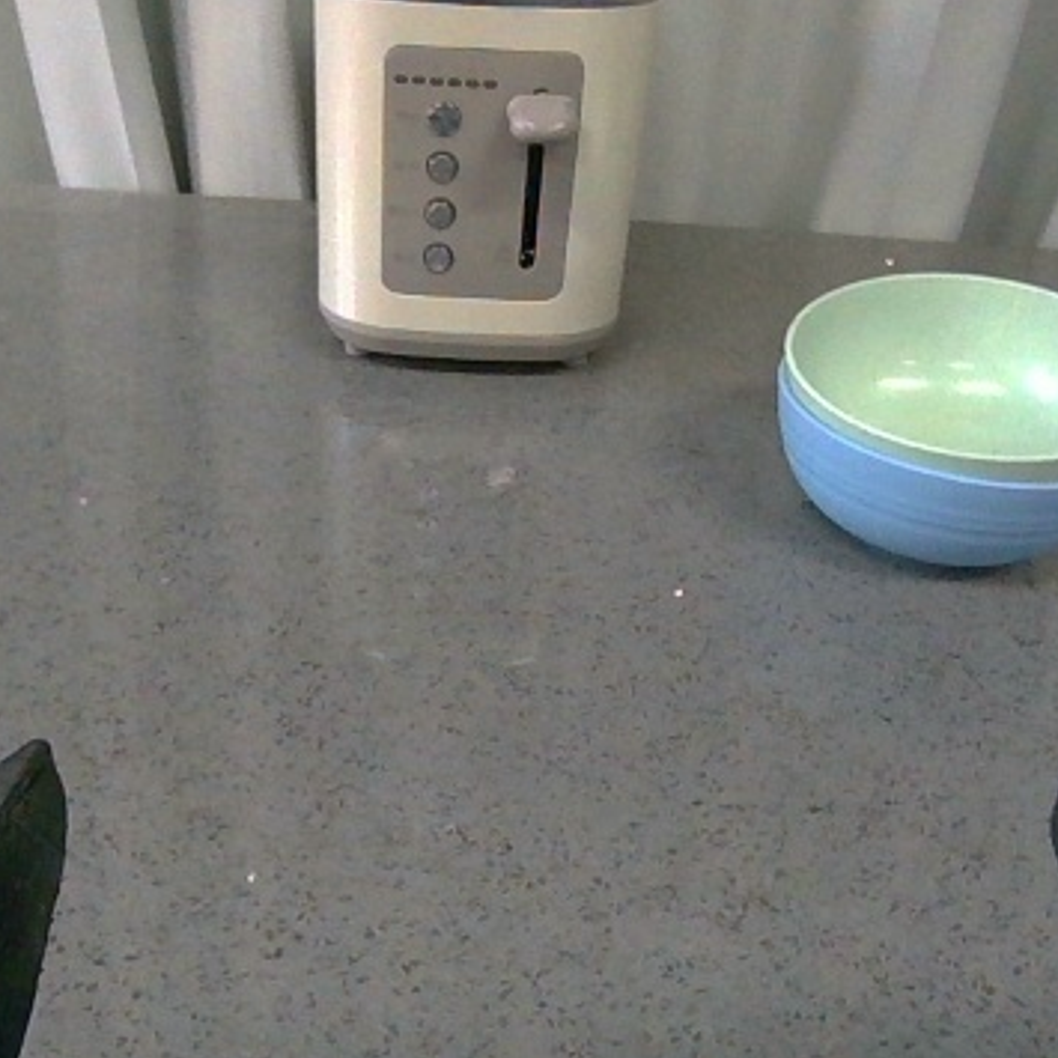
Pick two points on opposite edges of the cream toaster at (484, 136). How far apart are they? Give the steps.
Physical size ~ 14.2 cm
Endpoints: (318, 131), (640, 141)
Size in the image = sqrt((640 - 318)**2 + (141 - 131)**2) = 322 px
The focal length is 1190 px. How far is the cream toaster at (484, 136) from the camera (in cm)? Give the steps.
Distance = focal length * physical size / size in the image = 1190 * 14.2 / 322 = 52.5 cm
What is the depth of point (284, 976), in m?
0.29
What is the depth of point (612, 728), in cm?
37.2
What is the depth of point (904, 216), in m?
0.77
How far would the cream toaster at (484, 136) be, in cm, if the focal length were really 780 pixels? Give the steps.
Distance = focal length * physical size / size in the image = 780 * 14.2 / 322 = 34.4 cm
